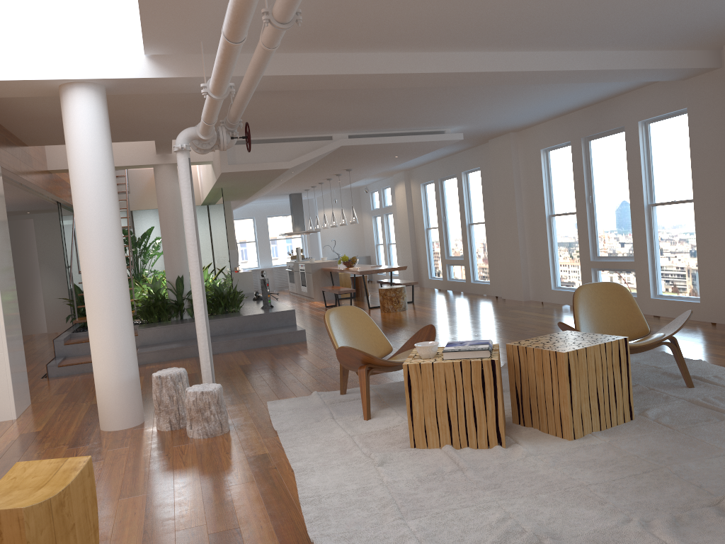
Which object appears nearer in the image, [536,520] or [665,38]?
[536,520]

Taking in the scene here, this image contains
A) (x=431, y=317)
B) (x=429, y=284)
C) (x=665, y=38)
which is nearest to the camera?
(x=665, y=38)

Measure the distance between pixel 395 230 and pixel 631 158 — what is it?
27.9 feet

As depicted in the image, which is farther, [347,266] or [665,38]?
[347,266]

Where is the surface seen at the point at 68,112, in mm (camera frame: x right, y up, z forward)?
(-2182, 1184, 4657)

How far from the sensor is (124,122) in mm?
6519

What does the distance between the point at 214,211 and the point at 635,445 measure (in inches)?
371

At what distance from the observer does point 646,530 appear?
2.47 metres

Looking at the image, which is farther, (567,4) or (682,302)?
(682,302)

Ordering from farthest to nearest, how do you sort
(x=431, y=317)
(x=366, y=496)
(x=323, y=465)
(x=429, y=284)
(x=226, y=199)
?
(x=429, y=284) > (x=226, y=199) > (x=431, y=317) > (x=323, y=465) > (x=366, y=496)

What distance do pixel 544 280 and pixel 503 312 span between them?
113 centimetres

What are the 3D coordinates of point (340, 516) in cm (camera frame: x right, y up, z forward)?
(-10, -113, 291)

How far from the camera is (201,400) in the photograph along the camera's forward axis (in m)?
4.35

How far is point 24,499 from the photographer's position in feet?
8.01

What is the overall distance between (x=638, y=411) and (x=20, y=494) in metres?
3.45

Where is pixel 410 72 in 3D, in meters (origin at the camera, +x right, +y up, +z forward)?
(0.41, 1.69, 5.33)

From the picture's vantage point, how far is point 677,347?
4.44 meters

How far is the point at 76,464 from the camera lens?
108 inches

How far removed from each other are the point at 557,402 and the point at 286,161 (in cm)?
547

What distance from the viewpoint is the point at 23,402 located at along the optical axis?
5.74 metres

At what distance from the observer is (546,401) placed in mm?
3731

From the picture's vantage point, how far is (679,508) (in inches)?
104

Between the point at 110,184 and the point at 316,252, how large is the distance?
13.7 metres
